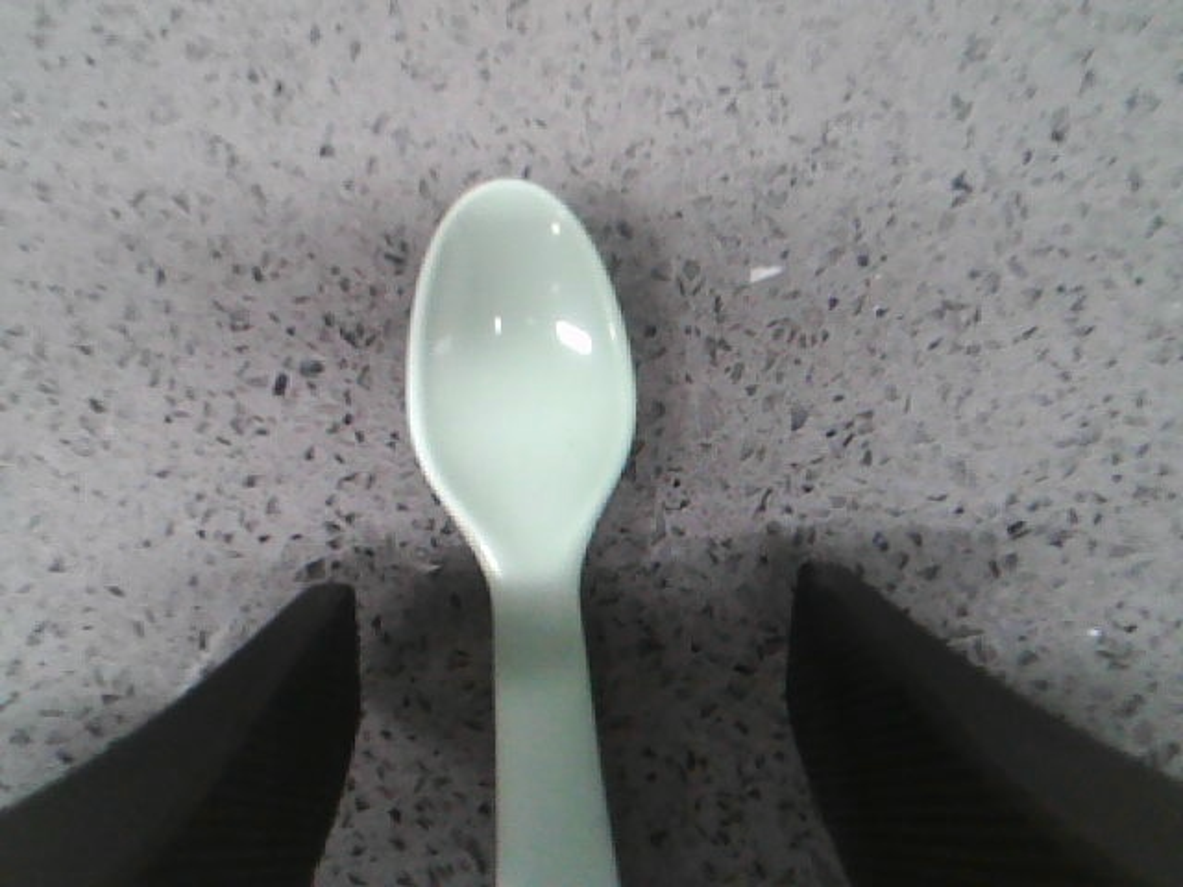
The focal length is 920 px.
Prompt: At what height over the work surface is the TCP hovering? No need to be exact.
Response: 23 mm

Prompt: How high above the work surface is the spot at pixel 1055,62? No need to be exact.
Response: 0 mm

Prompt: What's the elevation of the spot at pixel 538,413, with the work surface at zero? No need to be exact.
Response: 16 mm

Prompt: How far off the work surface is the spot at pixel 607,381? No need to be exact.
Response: 16 mm

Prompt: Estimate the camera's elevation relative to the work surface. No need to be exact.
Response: 146 mm

